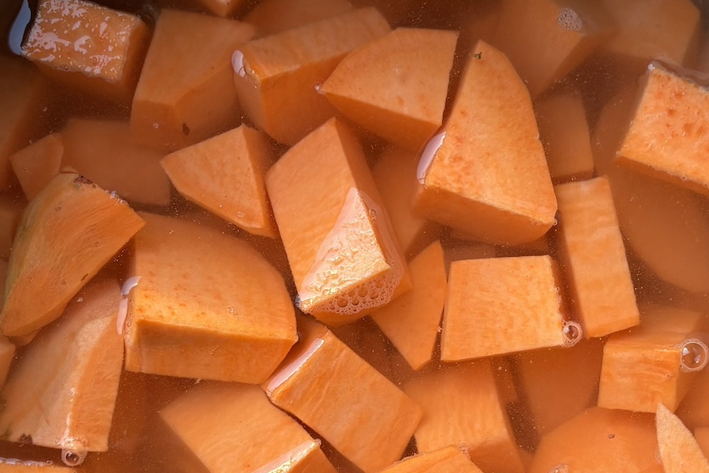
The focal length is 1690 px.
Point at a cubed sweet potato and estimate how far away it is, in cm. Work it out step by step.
Pixel: (489, 159)
Edge pixels: (483, 42), (491, 242)
Size in pixels = √((491 − 483)² + (242 − 42)²) = 200 px
Physical size ≈ 3.6 cm
Distance from the camera = focal length × physical size ÷ size in pixels = 1690 × 3.6 ÷ 200 = 30.4 cm
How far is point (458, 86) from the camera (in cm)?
31.6
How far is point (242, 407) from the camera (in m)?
0.307
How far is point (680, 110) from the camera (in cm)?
31.2
